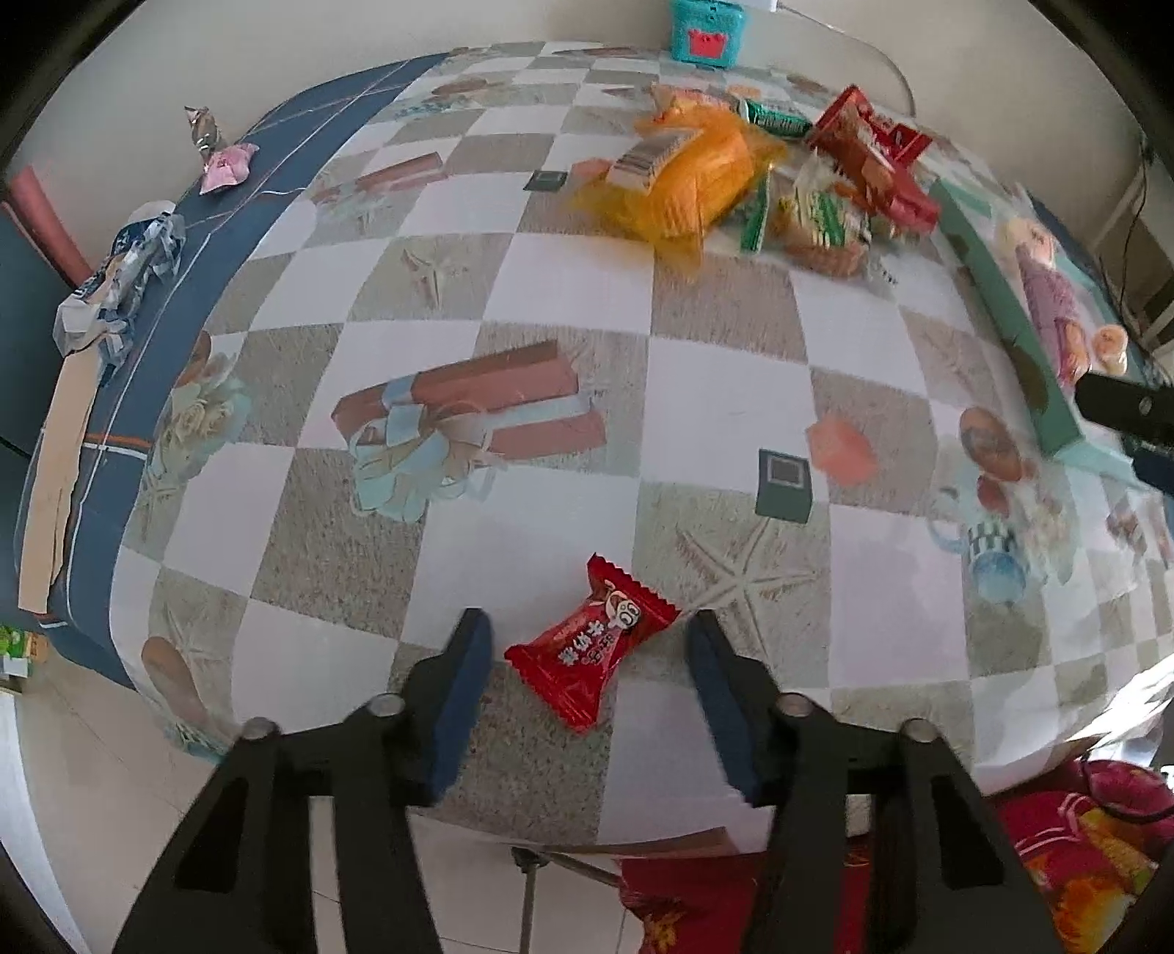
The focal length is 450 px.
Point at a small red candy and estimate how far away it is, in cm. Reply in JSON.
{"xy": [572, 660], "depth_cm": 11.2}
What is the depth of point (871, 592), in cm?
13.1
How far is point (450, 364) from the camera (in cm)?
16.1
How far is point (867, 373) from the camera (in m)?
0.162
